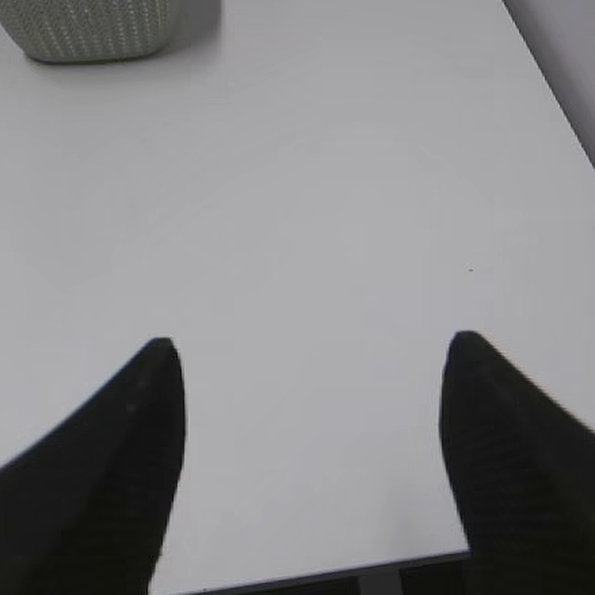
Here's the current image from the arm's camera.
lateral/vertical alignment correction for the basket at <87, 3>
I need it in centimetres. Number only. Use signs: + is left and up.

15.5, 3.6

